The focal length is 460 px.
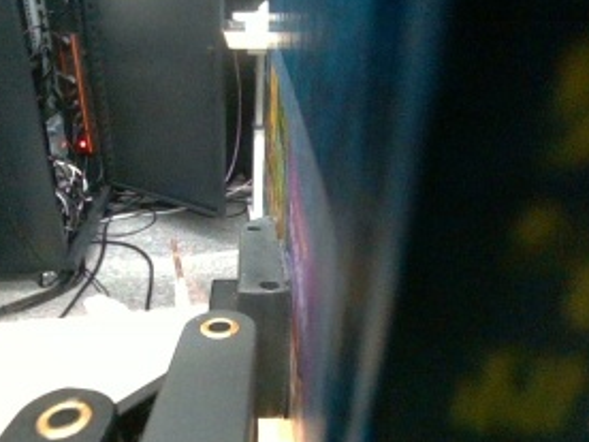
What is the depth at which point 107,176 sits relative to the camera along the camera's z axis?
1.87m

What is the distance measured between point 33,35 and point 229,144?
2.608ft

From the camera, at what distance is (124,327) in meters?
0.40

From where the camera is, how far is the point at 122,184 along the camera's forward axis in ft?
6.23

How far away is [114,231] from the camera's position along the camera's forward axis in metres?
1.79

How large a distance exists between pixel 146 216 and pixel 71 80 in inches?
23.82

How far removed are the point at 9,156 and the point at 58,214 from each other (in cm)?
21.5

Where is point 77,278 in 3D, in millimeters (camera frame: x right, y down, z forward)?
(-737, 196, 1508)

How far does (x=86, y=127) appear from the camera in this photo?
1.72 metres

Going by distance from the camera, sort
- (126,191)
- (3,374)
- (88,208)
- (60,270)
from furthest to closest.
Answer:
(126,191), (88,208), (60,270), (3,374)

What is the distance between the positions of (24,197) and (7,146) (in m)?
0.16

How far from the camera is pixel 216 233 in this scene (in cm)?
182.6

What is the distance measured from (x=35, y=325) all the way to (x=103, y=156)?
156.2cm

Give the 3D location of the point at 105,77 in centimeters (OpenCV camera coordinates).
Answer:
(-70.3, -53.2, 167.0)

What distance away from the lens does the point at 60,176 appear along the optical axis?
150.2 centimetres

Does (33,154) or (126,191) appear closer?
(33,154)

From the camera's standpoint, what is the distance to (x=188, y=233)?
5.952ft

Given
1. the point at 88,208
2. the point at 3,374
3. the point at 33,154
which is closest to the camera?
the point at 3,374

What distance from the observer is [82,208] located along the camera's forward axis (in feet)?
5.22

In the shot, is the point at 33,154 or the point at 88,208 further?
the point at 88,208

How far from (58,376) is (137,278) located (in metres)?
1.25

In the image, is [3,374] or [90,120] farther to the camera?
[90,120]

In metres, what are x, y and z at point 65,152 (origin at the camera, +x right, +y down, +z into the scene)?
(-0.841, -0.251, 1.628)
